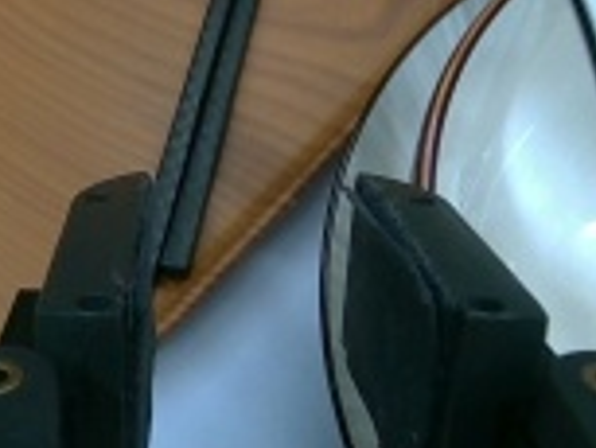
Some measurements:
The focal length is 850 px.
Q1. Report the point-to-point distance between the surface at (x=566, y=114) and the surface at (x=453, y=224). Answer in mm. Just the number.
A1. 54

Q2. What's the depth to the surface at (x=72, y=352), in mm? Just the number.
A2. 73

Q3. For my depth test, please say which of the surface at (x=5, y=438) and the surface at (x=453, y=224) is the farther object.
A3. surface at (x=453, y=224)

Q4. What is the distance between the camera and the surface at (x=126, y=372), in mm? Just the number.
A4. 76

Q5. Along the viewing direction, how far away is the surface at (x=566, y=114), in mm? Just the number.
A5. 137

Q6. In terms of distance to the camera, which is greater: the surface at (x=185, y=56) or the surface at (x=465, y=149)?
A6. surface at (x=185, y=56)

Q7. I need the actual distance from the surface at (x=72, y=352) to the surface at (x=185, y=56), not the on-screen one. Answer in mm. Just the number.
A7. 139

